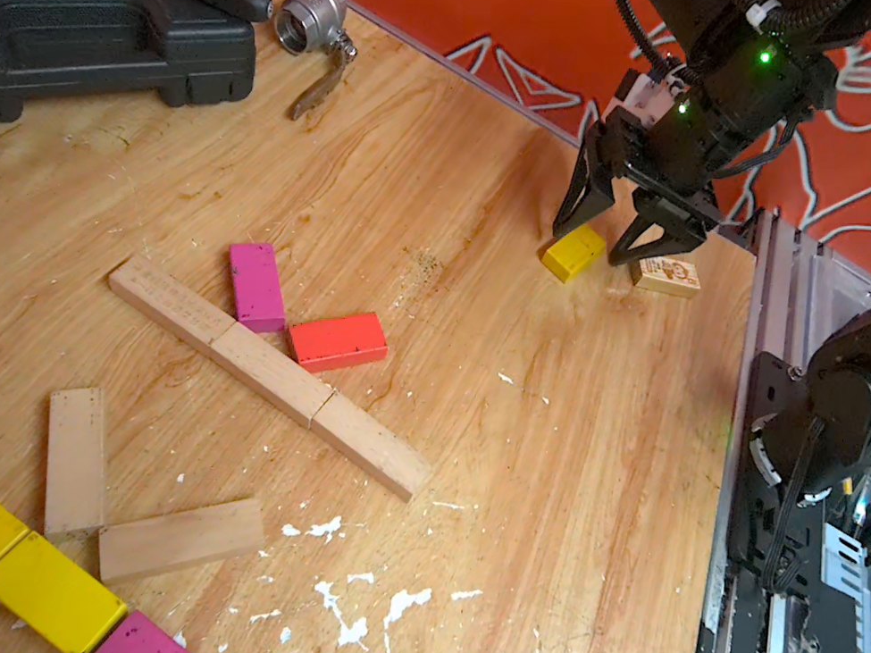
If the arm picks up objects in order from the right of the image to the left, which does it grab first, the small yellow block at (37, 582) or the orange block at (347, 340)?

the orange block

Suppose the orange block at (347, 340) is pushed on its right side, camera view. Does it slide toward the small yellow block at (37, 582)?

yes

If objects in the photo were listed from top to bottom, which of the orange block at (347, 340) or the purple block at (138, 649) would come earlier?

the orange block

